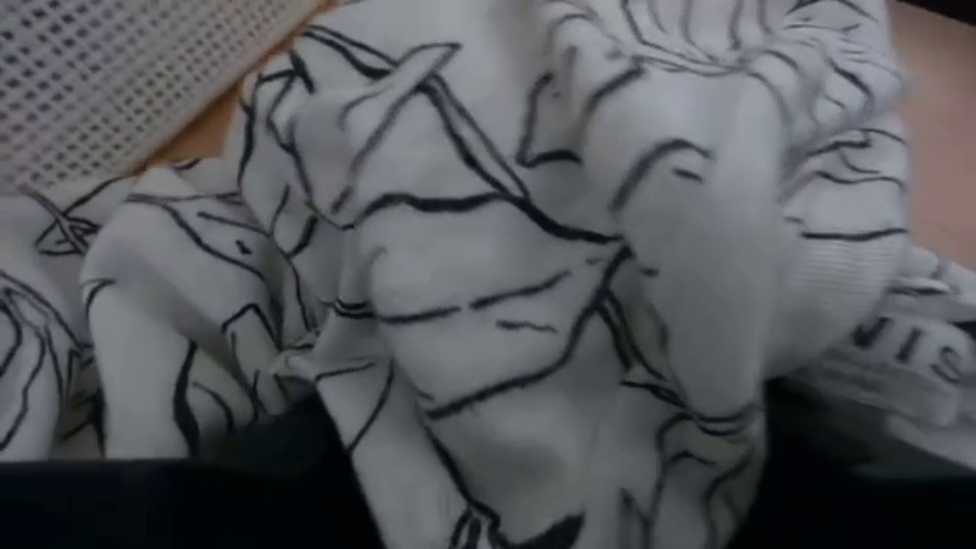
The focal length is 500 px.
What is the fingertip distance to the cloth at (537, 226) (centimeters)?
4

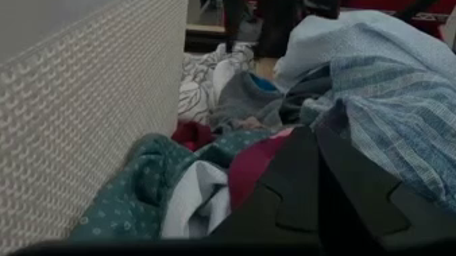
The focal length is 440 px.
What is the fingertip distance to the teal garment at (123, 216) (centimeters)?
12

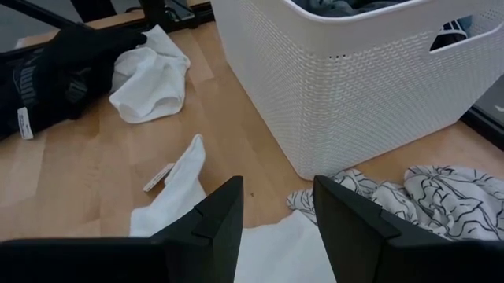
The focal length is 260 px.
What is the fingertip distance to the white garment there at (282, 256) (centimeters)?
17

